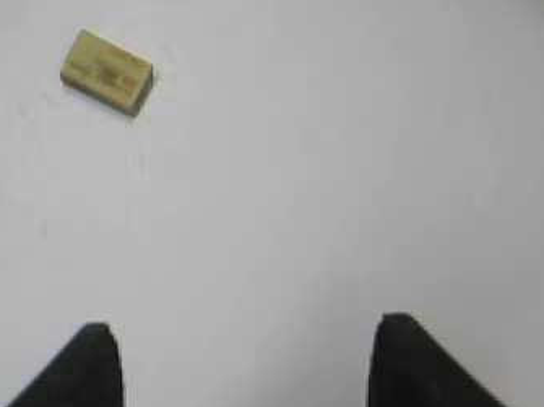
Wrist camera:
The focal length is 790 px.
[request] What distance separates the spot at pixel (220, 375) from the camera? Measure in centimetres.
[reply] 31.6
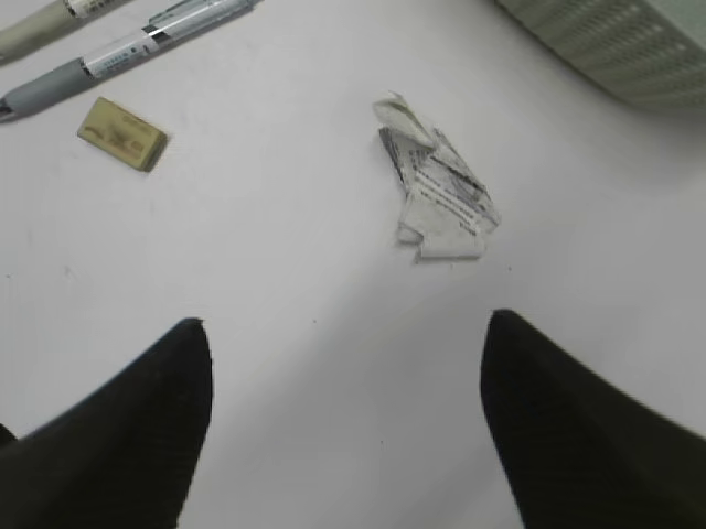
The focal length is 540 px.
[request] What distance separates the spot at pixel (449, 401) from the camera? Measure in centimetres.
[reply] 27.7
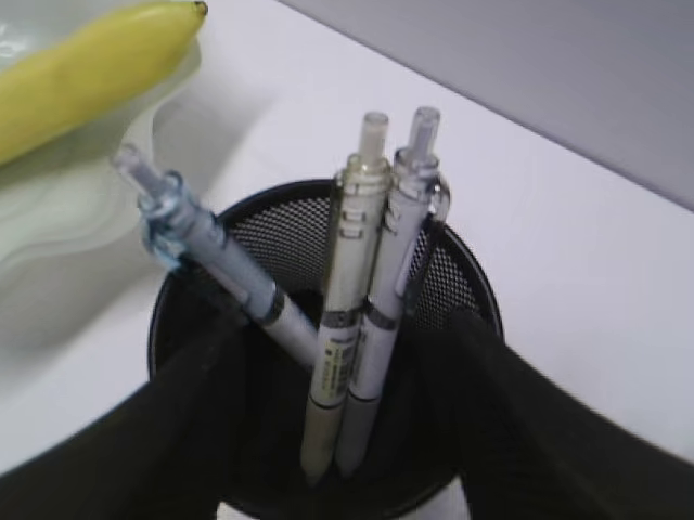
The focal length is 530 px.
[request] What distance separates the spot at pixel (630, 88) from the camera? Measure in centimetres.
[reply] 22.3
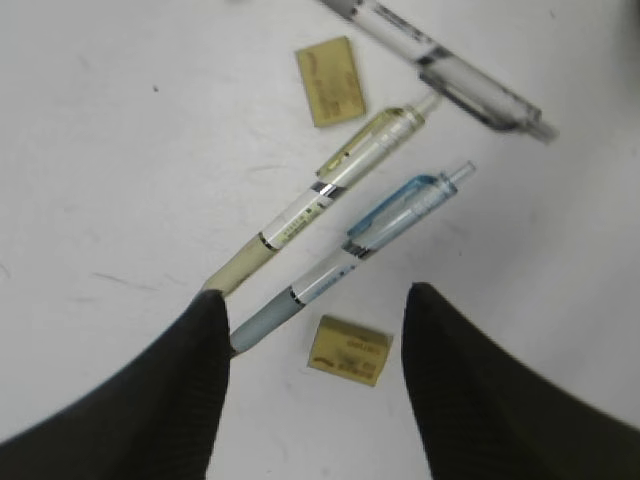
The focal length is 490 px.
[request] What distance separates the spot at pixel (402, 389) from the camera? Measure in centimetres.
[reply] 22.9
